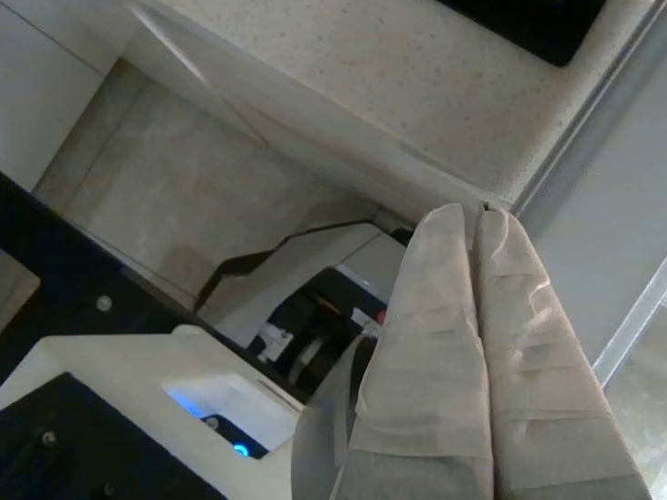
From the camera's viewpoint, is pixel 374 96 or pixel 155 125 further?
pixel 155 125

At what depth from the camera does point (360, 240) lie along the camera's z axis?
1043 millimetres

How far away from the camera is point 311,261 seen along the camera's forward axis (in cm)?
104.5

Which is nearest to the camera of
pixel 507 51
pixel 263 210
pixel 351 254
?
pixel 507 51

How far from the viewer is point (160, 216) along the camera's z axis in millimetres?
1363

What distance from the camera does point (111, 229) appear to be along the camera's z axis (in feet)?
4.560

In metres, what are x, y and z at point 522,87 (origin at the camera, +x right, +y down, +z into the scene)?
(0.135, -0.116, 0.404)

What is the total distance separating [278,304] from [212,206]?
1.261 feet

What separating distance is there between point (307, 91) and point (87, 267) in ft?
0.723

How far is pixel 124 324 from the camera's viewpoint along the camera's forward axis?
1.545ft

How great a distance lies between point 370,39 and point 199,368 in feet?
0.850

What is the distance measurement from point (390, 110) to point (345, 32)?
0.067 m

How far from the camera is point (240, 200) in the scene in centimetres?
132.0

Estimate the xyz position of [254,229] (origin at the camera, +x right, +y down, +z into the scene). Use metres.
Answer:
(-0.168, -0.044, 1.311)

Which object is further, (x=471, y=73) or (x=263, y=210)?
(x=263, y=210)

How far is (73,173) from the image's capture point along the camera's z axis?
141.5 cm

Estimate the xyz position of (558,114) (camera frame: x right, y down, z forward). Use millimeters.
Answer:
(160, -96, 398)

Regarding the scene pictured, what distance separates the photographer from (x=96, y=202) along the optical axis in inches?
55.10

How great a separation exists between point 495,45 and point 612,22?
86 mm

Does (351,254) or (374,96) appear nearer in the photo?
(374,96)

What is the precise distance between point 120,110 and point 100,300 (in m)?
1.026

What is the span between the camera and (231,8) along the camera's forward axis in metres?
0.441

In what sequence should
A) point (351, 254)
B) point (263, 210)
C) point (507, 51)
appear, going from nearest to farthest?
point (507, 51) → point (351, 254) → point (263, 210)
